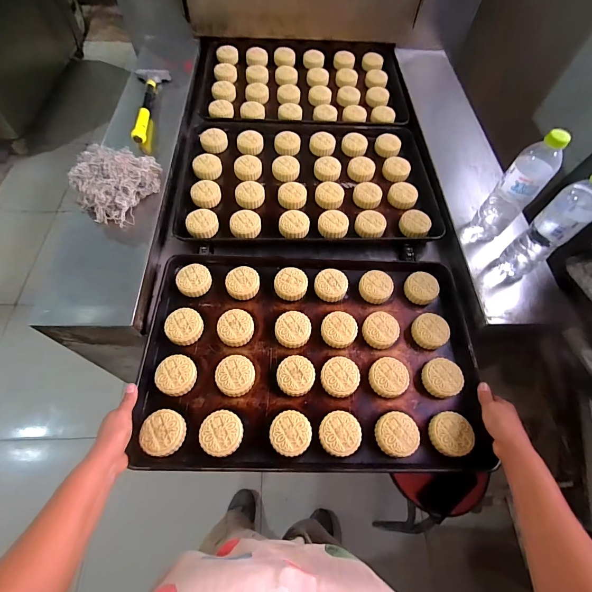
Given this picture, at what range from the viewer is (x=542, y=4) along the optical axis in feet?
4.201

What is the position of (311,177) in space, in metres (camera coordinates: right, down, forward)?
(0.038, -0.300, 0.809)

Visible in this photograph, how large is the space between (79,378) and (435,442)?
5.437 ft

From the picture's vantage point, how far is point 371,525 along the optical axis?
1.179 metres

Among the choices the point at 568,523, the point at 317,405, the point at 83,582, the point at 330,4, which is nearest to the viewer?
the point at 568,523

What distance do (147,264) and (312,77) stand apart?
0.791 meters

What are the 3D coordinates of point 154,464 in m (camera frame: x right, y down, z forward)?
(-0.215, 0.256, 0.484)

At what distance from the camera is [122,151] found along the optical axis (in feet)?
2.293

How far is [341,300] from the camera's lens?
66.1 cm

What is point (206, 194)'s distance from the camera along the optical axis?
0.728 m

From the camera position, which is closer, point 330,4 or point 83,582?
point 83,582

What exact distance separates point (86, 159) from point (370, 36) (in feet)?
3.106

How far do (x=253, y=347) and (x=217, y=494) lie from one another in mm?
878

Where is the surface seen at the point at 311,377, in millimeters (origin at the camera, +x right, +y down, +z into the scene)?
(26, 143, 555)

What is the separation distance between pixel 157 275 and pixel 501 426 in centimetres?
67.5

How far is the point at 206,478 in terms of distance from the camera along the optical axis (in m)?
1.176

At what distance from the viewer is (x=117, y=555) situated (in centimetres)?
94.9

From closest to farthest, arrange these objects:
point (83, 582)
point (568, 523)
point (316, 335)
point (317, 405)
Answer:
point (568, 523) → point (317, 405) → point (316, 335) → point (83, 582)

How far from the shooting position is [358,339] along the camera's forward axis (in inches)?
24.36

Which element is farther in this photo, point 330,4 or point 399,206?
point 330,4

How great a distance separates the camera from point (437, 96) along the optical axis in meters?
1.012

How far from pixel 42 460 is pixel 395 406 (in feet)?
4.989

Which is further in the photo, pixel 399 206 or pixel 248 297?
pixel 399 206
